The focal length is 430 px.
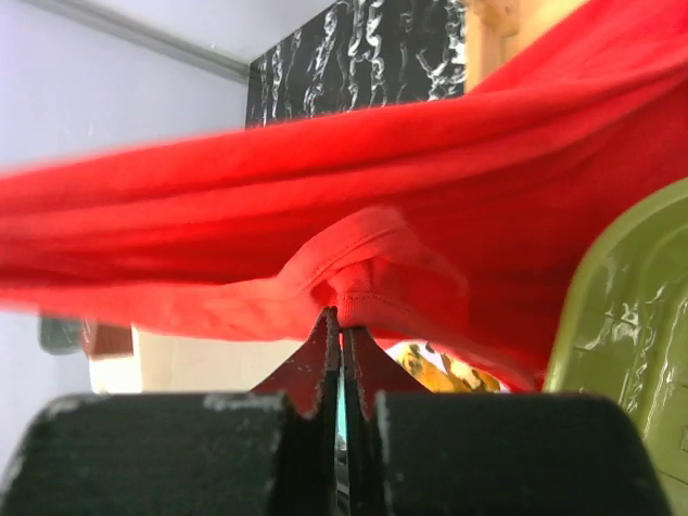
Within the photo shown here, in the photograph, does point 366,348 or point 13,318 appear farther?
point 13,318

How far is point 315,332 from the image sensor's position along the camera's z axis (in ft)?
0.387

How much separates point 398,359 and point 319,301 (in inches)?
14.96

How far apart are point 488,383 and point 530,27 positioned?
1.169 feet

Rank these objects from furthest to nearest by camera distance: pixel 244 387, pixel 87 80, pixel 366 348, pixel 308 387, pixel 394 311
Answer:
pixel 87 80, pixel 244 387, pixel 394 311, pixel 366 348, pixel 308 387

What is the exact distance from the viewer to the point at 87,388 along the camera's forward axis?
2.365ft

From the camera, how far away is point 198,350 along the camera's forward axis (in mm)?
474

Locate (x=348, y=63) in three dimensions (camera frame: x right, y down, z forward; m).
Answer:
(0.008, -0.295, 0.645)

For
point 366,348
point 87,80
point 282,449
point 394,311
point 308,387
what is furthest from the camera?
point 87,80

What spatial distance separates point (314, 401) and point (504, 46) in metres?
0.462

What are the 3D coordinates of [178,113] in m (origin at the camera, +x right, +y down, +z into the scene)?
(-0.323, -0.282, 0.830)

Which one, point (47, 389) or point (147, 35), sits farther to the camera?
point (147, 35)

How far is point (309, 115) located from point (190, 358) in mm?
442

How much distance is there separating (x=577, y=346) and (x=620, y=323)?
0.050 m

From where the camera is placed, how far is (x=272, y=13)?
0.728 meters

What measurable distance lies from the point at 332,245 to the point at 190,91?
32.64 inches

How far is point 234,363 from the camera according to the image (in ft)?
1.653

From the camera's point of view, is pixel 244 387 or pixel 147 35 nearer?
pixel 244 387

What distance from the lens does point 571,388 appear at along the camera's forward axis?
0.726ft

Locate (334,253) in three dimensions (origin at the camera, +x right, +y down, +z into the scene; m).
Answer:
(-0.003, -0.002, 0.143)

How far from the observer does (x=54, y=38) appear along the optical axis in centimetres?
69.9

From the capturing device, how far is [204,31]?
793mm

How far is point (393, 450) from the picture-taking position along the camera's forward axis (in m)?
0.031
